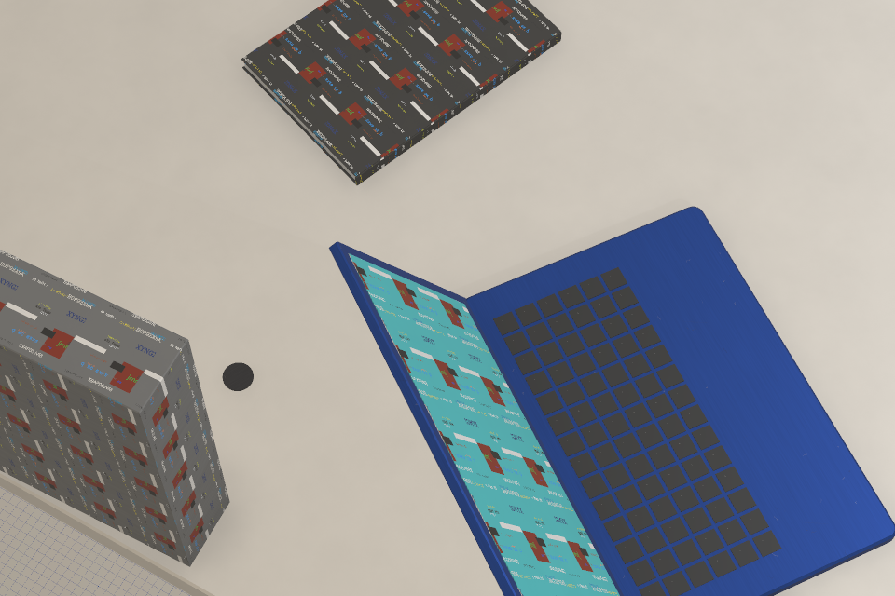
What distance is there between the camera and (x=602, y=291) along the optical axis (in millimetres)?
1528

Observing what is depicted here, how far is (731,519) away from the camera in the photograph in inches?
56.62

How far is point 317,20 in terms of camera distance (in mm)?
1652

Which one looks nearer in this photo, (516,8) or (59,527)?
(516,8)

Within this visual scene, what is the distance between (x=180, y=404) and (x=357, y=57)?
47.8cm

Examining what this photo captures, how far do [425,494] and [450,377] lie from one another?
0.397 feet

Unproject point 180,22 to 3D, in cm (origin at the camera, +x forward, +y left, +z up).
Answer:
(166.7, 23.1, 23.8)

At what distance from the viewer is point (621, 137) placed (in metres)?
1.612

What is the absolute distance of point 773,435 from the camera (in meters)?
1.471

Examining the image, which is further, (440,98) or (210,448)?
(440,98)

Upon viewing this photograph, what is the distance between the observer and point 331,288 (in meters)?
1.544

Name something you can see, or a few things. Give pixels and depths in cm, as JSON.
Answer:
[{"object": "laptop", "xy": [624, 421], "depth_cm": 147.5}]

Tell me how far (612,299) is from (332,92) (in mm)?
300

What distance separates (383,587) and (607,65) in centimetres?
50.4

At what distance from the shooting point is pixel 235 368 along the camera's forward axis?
1.507 meters

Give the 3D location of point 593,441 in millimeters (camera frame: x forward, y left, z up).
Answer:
(1467, -111, -110)

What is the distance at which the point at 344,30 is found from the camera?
164.7 centimetres
